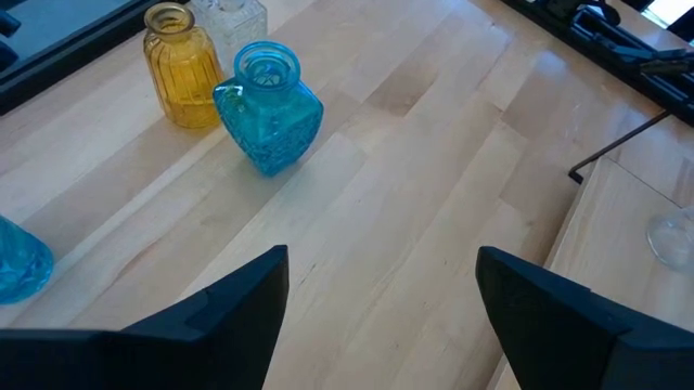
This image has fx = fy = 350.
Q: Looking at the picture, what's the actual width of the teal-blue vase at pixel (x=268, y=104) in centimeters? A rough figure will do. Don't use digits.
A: eight centimetres
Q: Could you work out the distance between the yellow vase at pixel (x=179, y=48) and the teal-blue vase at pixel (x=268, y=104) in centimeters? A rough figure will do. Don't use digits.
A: nine centimetres
